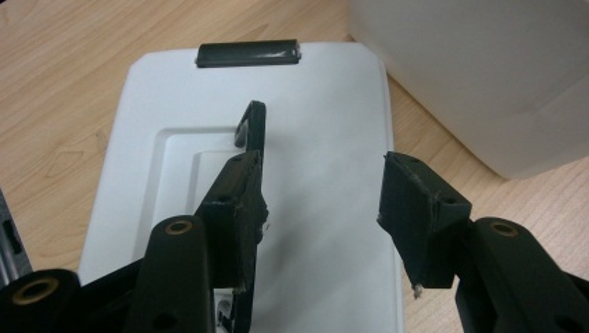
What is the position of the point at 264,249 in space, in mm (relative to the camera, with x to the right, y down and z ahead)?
(-16, 45, 164)

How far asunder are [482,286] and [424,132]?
0.483ft

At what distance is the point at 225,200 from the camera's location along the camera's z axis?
0.077m

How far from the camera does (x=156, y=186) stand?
183mm

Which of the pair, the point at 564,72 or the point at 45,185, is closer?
the point at 564,72

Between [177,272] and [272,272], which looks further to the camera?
[272,272]

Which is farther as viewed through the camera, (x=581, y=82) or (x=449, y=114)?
(x=449, y=114)

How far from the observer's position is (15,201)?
0.216m

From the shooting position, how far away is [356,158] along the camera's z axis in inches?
6.83

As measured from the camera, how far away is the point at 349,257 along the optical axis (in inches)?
6.24

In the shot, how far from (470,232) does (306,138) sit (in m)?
0.119

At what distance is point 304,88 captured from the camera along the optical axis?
7.46 inches

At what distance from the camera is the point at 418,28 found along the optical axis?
15.6 centimetres

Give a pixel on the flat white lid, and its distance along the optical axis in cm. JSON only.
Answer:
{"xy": [320, 89], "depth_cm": 18.8}

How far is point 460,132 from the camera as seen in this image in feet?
0.593

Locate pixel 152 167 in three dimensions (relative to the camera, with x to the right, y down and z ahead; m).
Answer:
(-0.087, 0.000, 0.184)

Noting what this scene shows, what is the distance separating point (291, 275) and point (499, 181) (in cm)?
13.7

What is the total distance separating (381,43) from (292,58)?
0.057m
